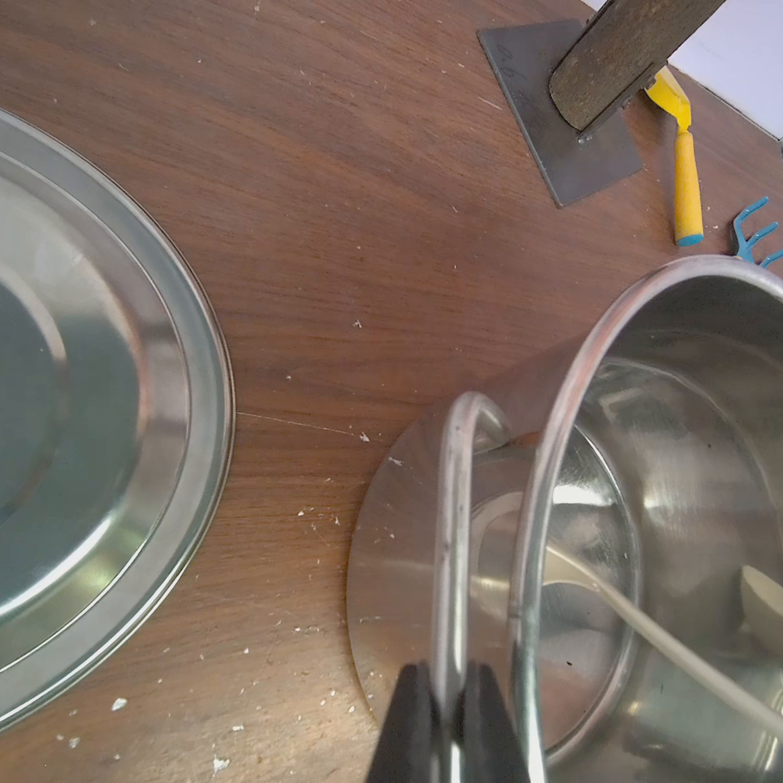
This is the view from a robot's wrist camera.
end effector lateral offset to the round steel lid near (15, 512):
Left 18.1 cm.
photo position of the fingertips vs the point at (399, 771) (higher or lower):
Higher.
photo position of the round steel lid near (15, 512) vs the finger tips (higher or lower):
Higher.
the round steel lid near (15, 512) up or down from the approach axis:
Down.
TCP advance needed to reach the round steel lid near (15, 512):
8.5 cm.
